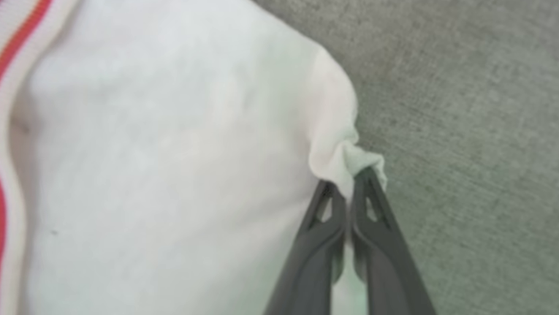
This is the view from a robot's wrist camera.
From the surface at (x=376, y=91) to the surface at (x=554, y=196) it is 5.9 centimeters.
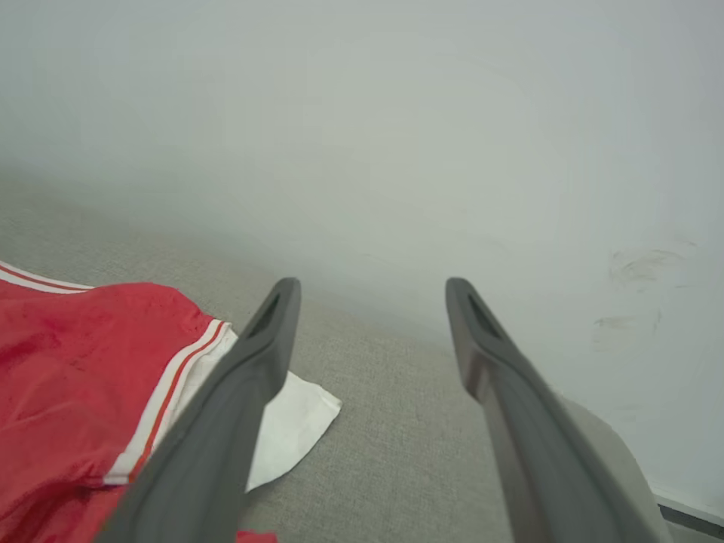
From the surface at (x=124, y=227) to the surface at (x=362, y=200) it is 28.9 centimeters.
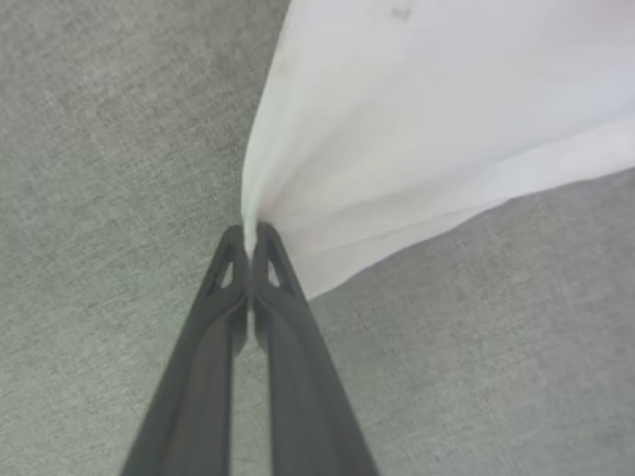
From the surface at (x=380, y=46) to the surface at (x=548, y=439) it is 14.4 centimeters.
